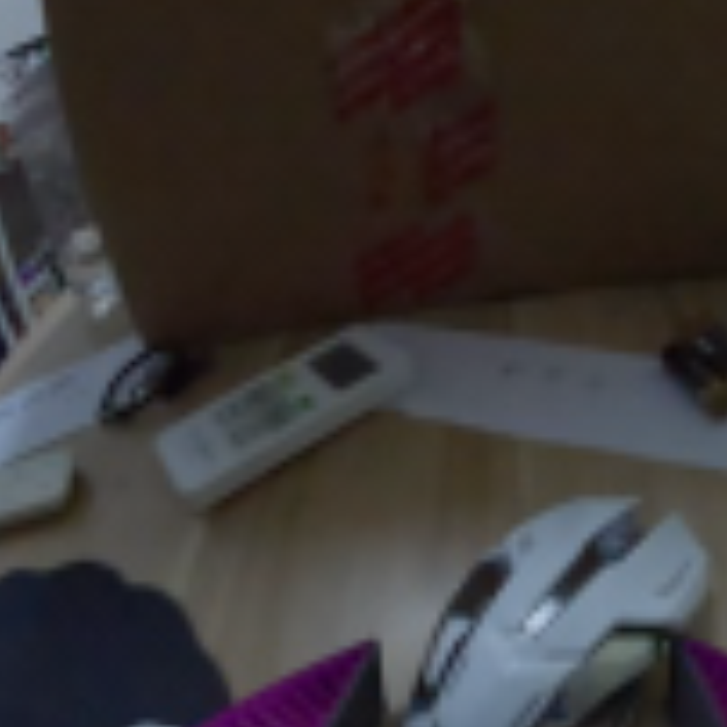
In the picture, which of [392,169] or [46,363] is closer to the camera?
[392,169]

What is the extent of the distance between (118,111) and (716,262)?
0.376 meters

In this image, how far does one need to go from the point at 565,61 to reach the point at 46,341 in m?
0.448

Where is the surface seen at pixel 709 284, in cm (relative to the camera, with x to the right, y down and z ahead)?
(21.6, -5.4, 35.6)

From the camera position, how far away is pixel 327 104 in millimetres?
313

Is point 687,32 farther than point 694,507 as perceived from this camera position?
Yes

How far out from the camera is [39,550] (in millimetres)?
289

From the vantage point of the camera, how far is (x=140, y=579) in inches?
10.20

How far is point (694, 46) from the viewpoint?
0.277m

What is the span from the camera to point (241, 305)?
0.390m

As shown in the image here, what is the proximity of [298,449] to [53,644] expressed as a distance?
0.152 metres

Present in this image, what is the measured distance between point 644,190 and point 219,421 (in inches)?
10.47

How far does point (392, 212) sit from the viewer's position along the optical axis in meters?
0.348

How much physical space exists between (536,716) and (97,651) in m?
0.189

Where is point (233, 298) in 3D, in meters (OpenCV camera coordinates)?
(-0.082, -0.041, 0.387)

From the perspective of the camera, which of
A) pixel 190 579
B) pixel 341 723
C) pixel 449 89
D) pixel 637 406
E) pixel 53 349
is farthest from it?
pixel 53 349

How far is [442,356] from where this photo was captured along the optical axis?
34.5 cm

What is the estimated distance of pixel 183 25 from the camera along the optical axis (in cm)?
28.9

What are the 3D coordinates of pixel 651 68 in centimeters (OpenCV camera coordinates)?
(14.4, -16.3, 28.7)

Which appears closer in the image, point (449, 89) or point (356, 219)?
point (449, 89)

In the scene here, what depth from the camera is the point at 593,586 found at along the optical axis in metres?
0.151

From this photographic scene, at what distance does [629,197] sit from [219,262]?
24.5 centimetres

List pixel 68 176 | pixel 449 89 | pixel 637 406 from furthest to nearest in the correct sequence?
pixel 68 176 → pixel 449 89 → pixel 637 406
